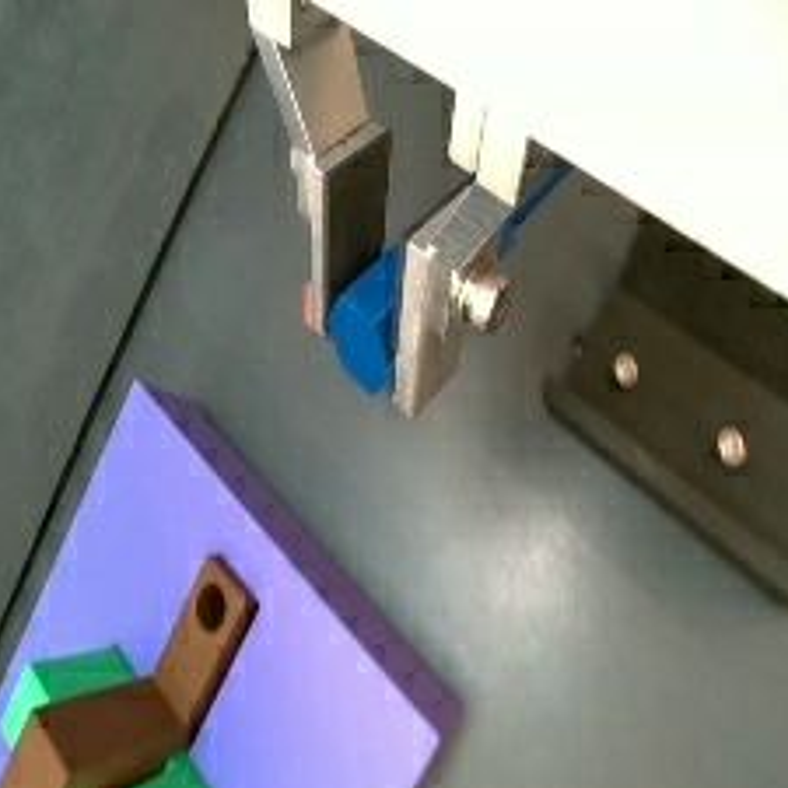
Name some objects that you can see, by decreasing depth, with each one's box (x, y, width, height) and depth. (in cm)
brown block: [154, 557, 105, 182]; 29.7 cm
green block: [0, 644, 137, 102]; 26.5 cm

